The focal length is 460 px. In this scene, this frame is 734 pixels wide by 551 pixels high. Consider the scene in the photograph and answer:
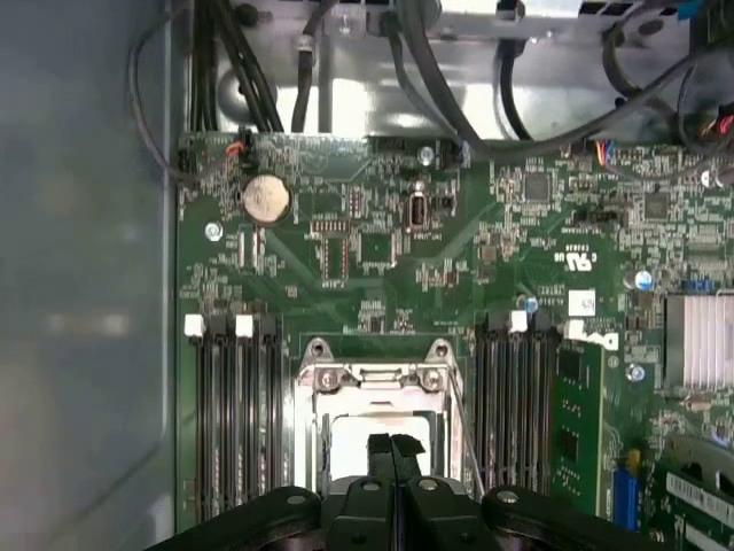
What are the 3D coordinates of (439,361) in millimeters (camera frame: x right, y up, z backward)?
(34, -36, -205)

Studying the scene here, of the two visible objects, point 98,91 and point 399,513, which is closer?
point 399,513

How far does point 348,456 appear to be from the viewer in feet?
0.646

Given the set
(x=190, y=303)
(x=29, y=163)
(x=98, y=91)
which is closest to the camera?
(x=29, y=163)

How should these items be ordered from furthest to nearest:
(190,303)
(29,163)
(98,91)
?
1. (190,303)
2. (98,91)
3. (29,163)

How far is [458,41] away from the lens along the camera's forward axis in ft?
0.725

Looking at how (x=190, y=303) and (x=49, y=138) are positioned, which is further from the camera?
(x=190, y=303)

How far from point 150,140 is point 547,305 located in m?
0.180

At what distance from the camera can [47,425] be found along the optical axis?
0.384 feet

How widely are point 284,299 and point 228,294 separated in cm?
2.5

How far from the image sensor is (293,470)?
20.2 cm

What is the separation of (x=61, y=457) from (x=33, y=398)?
0.022 m

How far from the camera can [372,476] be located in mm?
119

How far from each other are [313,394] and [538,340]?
0.101 metres

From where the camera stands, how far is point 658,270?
21.3 centimetres

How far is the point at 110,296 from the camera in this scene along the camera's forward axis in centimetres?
14.9

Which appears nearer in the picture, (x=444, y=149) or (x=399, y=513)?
(x=399, y=513)

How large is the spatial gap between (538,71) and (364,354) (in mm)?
162

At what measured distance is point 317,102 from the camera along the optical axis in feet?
0.718

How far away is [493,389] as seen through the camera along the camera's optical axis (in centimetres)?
20.6

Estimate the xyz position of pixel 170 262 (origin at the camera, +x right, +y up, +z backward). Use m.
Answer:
(-0.084, 0.008, -0.197)

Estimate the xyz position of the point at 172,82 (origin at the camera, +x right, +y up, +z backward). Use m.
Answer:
(-0.084, 0.087, -0.198)

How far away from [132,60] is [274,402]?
0.144m
